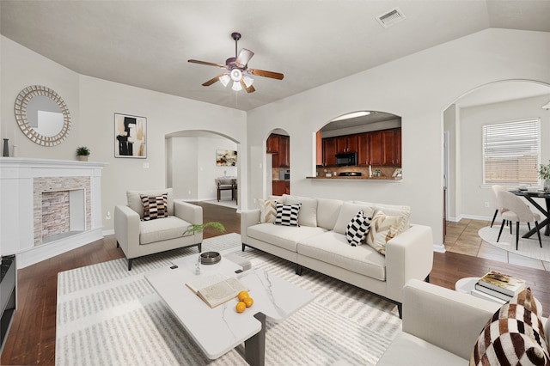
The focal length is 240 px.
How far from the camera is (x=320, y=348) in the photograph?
5.36 feet

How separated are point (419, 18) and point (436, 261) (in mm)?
2982

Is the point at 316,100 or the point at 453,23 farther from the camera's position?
the point at 316,100

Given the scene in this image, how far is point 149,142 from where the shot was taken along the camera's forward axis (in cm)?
516

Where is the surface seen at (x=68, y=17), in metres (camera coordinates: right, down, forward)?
(-2.37, -1.90, 2.74)

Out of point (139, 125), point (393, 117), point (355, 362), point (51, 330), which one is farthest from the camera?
point (393, 117)

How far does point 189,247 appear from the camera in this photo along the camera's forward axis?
147 inches

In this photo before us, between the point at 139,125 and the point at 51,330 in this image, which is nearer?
the point at 51,330

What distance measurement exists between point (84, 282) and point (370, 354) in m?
2.86

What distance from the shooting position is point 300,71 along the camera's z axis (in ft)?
13.8

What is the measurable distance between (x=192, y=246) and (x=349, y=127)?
638 cm

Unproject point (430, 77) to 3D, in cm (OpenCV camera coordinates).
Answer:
(227, -153, 347)

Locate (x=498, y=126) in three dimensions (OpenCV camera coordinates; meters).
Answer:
(5.12, -1.29, 5.47)

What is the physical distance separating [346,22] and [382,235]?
2473 millimetres

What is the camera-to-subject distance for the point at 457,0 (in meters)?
2.46

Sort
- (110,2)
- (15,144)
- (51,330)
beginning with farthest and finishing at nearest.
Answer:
(15,144) > (110,2) > (51,330)

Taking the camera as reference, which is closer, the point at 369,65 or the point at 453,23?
the point at 453,23

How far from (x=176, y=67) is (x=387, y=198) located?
418cm

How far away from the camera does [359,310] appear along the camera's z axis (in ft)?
6.73

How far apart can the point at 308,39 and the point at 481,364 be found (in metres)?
3.49

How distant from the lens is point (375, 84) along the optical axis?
4.05m

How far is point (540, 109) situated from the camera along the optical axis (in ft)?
16.3

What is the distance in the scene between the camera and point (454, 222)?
5.46 m
